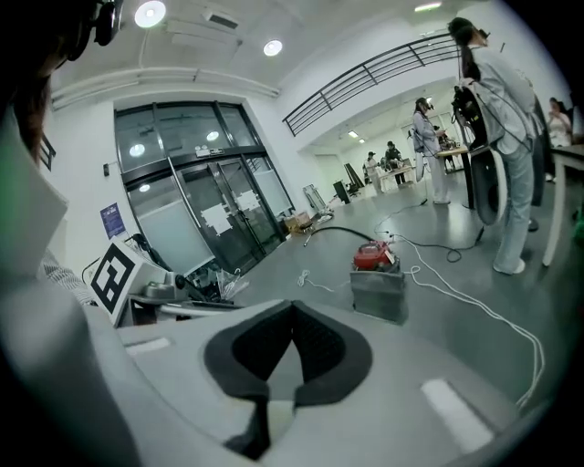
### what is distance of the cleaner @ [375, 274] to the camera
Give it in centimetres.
approx. 64.6 cm

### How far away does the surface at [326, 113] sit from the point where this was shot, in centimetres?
approx. 340.1 cm

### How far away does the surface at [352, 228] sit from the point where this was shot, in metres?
approx. 2.358 m

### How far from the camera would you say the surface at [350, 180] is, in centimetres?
approx. 777.5 cm

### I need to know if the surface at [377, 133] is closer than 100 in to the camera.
no

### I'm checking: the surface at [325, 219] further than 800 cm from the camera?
no

